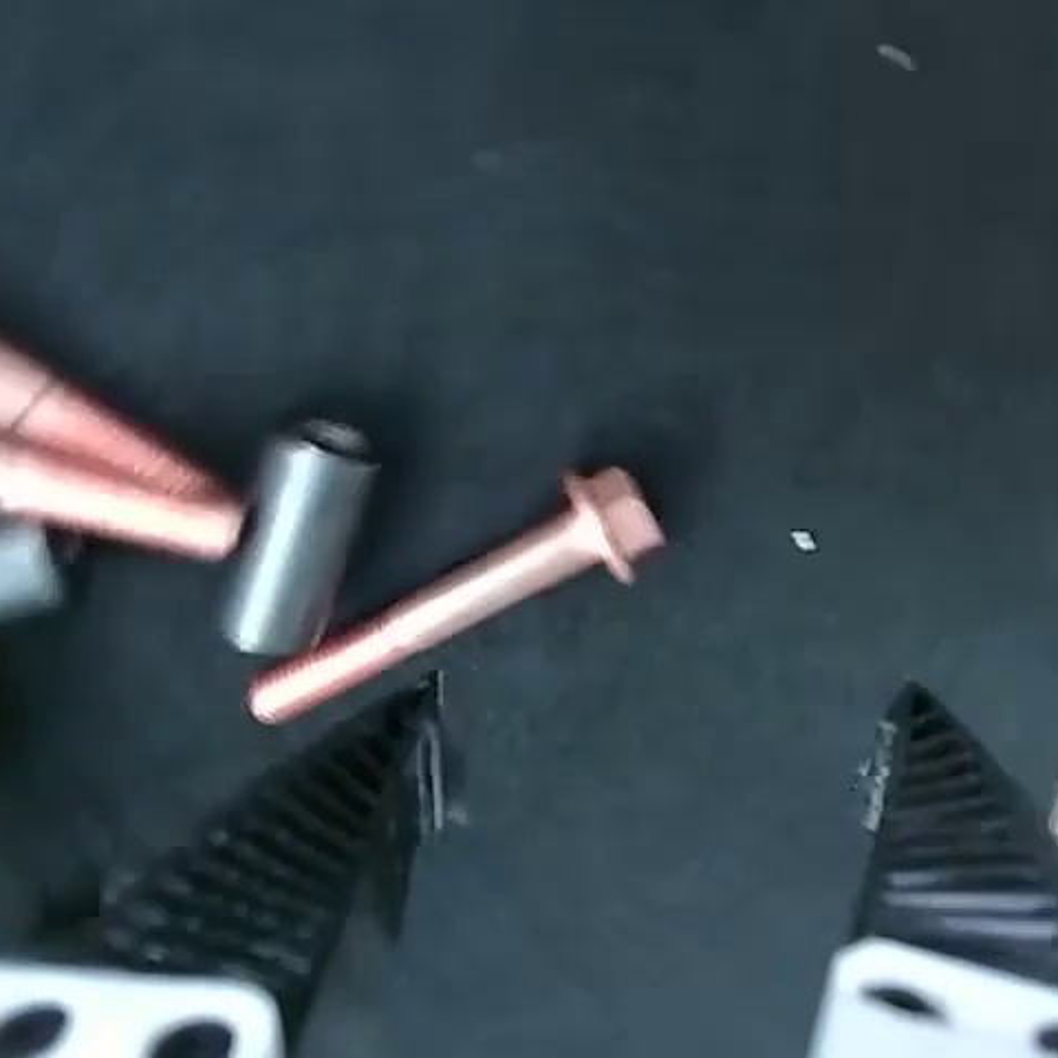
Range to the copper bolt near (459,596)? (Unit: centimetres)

17.7

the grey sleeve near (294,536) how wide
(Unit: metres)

0.016

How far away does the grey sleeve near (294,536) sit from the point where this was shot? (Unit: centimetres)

16.1

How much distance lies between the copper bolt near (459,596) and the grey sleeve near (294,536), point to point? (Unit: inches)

1.3

